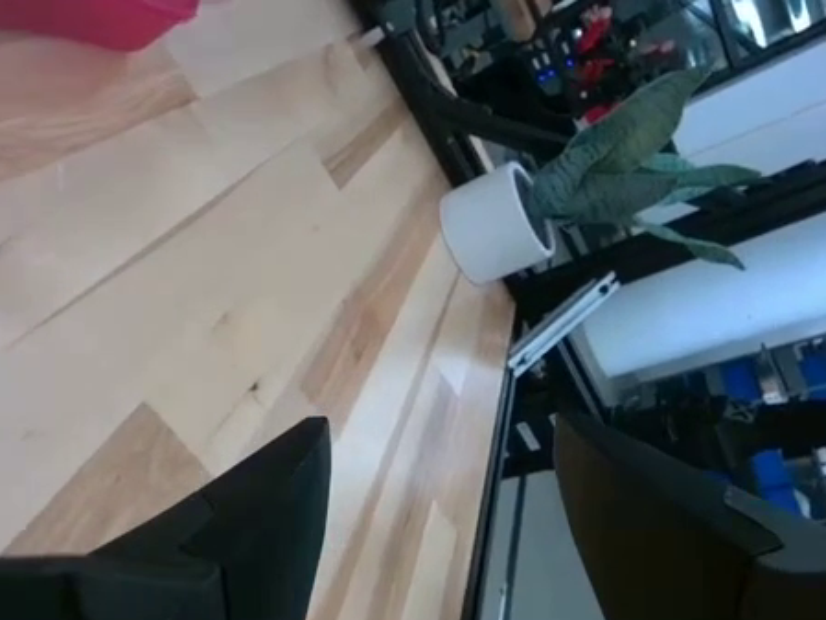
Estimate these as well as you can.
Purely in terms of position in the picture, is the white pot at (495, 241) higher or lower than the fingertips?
higher

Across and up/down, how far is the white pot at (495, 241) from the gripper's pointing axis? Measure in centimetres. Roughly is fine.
9 right, 5 down

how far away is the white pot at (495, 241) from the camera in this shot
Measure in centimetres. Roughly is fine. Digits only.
53

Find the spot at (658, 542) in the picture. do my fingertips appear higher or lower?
higher

